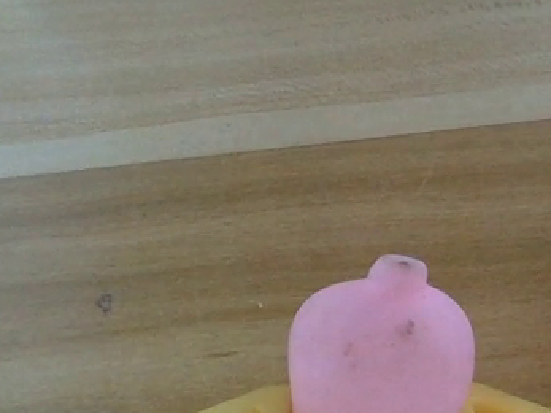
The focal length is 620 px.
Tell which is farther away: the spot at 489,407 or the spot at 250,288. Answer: That's the spot at 250,288.
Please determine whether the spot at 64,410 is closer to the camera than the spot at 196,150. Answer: yes
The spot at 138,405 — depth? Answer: It's about 11.4 cm away.
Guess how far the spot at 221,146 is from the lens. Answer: The camera is 13.7 cm from the spot at 221,146.
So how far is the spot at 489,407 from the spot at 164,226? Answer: approx 7.4 cm
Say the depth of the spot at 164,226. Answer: 13.0 cm.
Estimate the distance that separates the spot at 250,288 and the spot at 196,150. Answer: Looks like 3.5 cm.
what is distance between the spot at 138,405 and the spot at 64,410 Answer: Around 1.3 cm, point to point.
